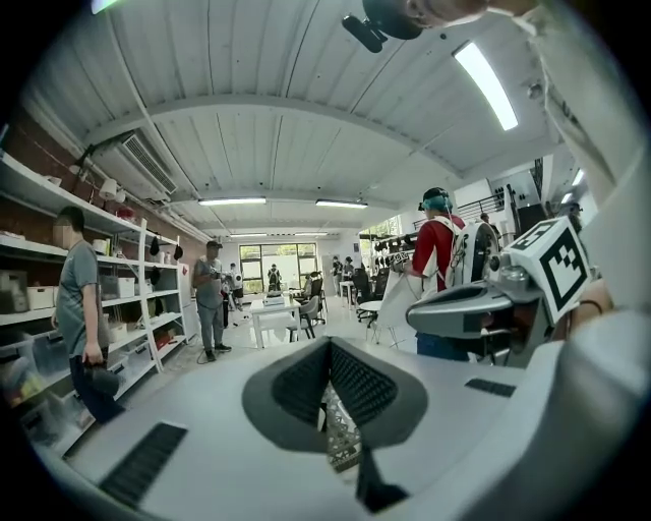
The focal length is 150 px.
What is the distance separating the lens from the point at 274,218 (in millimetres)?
4381

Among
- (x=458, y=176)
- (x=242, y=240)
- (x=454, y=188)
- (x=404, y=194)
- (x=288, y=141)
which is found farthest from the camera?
(x=242, y=240)

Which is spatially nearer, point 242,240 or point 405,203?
point 405,203

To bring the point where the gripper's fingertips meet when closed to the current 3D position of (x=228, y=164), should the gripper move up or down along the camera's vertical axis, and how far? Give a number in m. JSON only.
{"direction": "up", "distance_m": 1.560}

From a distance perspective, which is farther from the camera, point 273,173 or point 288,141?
point 273,173

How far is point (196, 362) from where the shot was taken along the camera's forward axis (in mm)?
1524

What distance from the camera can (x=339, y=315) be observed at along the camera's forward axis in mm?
3705

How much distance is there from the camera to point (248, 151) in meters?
1.733

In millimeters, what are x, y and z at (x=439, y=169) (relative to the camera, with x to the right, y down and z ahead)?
(1962, -1597, 2039)

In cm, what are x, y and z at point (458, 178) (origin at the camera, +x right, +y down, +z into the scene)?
(264.8, -167.4, 227.2)

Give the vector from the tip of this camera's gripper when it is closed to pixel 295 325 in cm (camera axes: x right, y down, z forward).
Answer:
(-39.2, 74.3, 171.0)

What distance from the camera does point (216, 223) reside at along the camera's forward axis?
12.830 ft

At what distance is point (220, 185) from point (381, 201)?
373.7cm

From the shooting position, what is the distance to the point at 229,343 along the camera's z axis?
7.480 feet

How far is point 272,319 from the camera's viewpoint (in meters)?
1.957

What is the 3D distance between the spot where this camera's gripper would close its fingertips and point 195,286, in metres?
2.570

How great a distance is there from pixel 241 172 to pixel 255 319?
90.54 inches

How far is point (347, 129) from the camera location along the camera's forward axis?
1562 mm

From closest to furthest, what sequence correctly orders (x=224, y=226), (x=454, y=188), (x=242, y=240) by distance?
(x=454, y=188) → (x=224, y=226) → (x=242, y=240)

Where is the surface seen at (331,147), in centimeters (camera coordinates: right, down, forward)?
(7.1, -163.8, 187.9)

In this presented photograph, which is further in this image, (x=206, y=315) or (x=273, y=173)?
(x=273, y=173)

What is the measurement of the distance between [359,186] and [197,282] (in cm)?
341.0

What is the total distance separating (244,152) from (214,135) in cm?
48.4

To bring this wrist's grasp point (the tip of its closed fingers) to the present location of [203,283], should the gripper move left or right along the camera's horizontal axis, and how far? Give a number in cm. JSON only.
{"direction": "left", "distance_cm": 173.8}

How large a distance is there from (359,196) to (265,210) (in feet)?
7.919

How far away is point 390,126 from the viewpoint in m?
1.477

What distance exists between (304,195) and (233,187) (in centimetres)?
143.7
